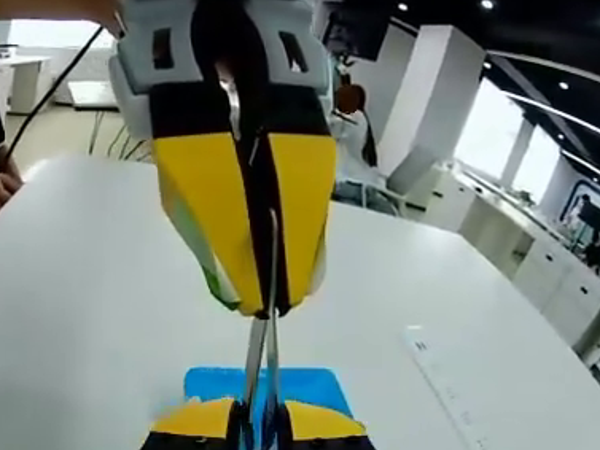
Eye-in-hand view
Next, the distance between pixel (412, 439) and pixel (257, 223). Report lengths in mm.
311 mm

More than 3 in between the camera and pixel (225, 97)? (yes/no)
Yes

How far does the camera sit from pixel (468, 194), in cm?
284.9 cm

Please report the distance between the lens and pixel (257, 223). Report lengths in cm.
8.9 cm

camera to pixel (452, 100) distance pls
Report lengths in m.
3.862 m

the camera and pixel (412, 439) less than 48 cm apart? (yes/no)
Yes

